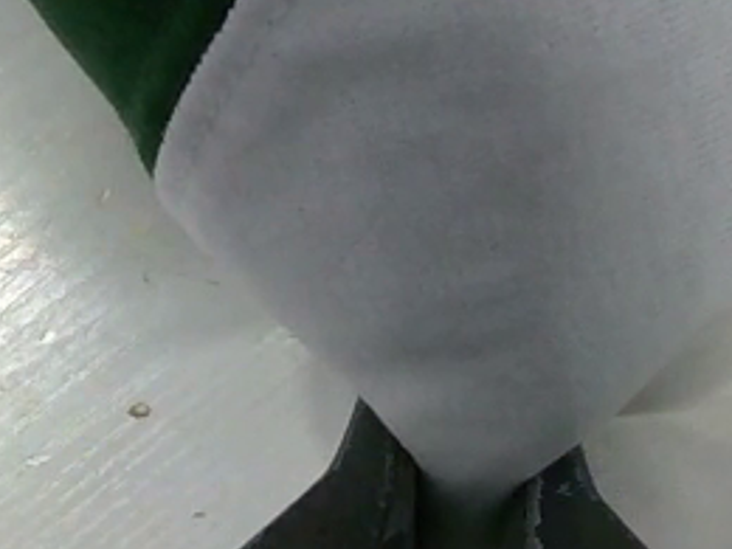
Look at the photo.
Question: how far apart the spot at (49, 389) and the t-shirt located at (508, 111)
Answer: 0.087 m

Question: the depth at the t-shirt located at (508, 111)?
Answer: 0.103 m

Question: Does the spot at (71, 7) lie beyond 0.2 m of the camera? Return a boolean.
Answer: false

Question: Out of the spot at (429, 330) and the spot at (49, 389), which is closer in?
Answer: the spot at (429, 330)

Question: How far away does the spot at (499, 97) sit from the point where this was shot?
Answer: 0.103 m

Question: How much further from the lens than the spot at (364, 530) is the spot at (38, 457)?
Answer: 0.071 m

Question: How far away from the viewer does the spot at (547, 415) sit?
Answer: 0.115 m

